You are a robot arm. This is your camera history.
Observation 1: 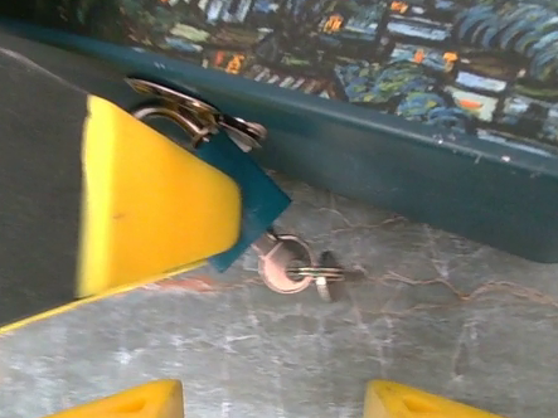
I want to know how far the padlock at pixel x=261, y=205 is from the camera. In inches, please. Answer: 4.4
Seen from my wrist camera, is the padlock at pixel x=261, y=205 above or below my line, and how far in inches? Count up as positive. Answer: 1.0
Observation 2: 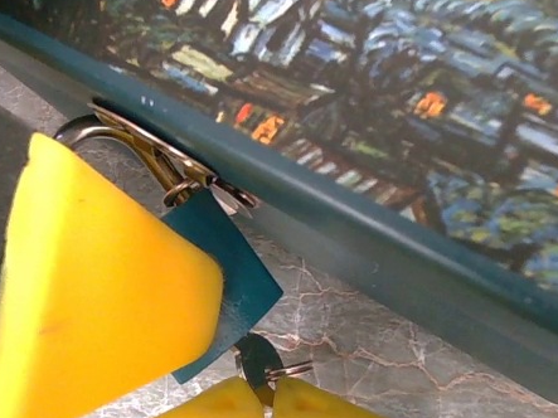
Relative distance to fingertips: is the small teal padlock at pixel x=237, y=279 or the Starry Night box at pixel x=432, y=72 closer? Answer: small teal padlock
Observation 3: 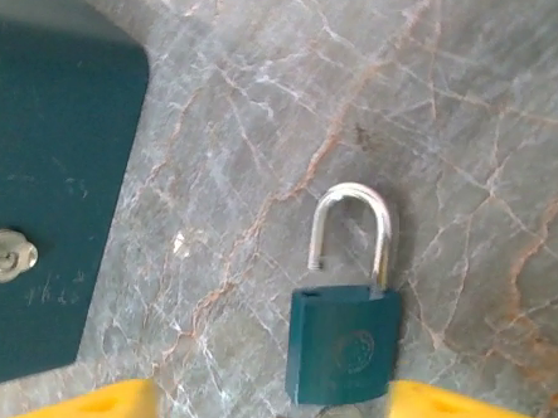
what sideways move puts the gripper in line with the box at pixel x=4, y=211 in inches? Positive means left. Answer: 3.8
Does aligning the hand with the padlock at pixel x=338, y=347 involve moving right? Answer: yes
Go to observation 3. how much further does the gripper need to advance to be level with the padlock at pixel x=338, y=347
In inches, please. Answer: 0.7
